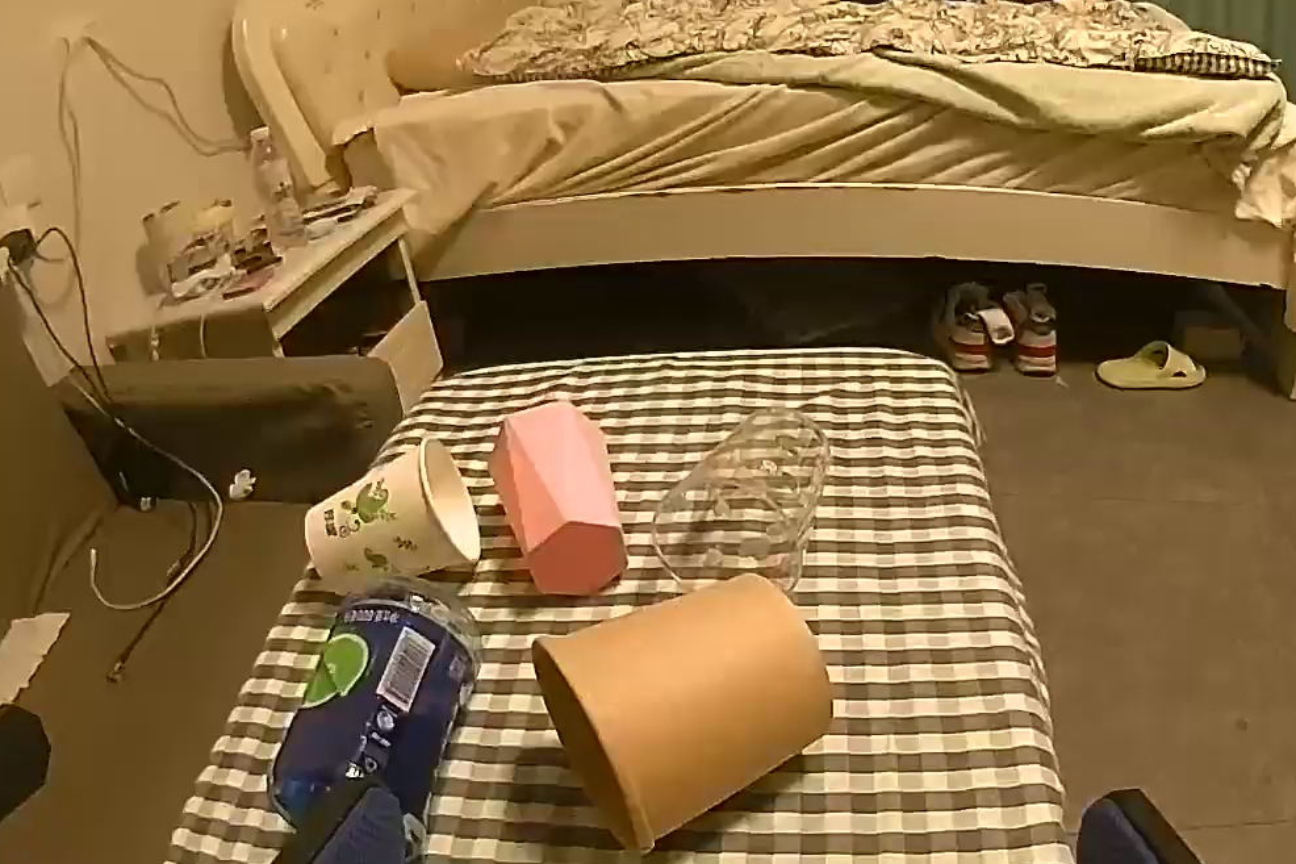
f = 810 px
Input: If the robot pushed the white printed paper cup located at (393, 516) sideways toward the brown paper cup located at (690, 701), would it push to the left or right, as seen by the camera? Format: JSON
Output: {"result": "right"}
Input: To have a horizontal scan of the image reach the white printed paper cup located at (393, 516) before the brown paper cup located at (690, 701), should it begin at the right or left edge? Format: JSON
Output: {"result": "left"}
